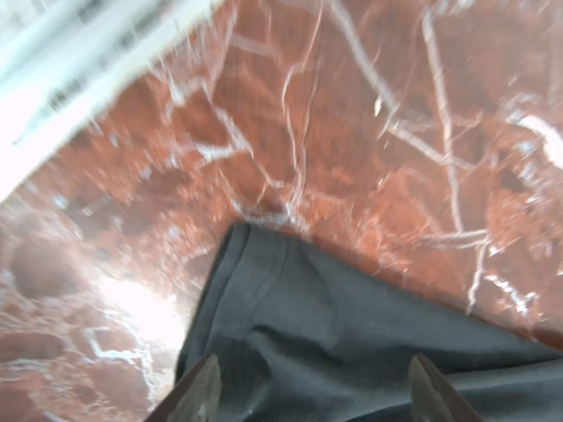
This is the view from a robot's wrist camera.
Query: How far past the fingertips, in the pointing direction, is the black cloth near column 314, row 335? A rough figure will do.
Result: 7cm or so.
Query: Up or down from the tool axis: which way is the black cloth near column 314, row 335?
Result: Move the gripper down.
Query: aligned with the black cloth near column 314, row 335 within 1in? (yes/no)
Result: no
